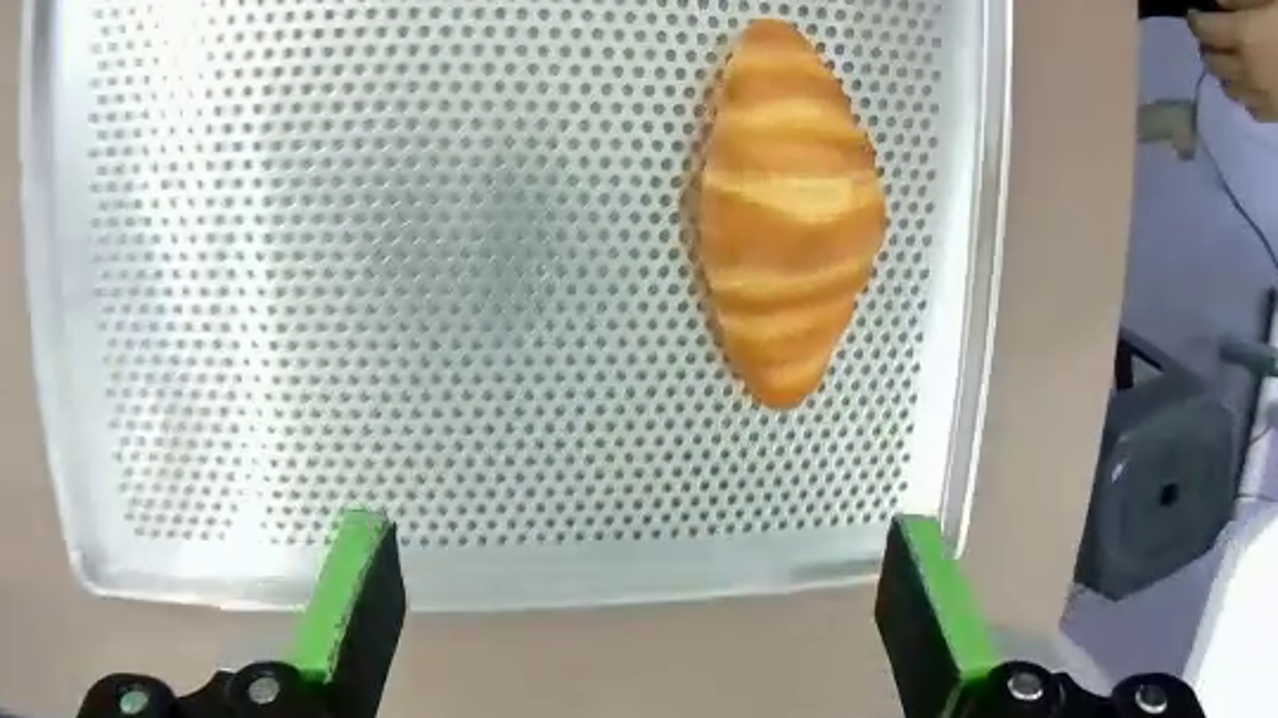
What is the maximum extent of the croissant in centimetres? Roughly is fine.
13 cm.
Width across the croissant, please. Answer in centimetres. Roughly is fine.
7 cm.
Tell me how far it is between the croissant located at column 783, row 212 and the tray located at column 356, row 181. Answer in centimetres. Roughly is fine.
16 cm.
